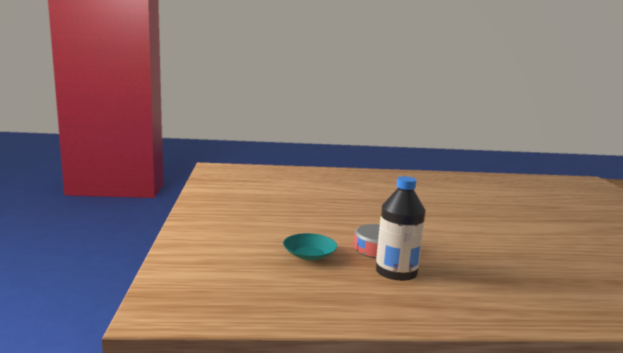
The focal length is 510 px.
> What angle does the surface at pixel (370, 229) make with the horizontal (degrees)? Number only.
0
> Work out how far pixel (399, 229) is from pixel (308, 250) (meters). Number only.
0.180
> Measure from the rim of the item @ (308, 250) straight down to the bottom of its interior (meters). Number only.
0.018
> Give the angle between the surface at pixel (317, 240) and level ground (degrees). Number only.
40
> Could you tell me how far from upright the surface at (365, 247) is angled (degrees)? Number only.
0
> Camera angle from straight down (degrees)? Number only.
74
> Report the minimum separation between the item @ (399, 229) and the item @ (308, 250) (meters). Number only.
0.069
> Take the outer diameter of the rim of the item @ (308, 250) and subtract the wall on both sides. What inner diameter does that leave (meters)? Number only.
0.092
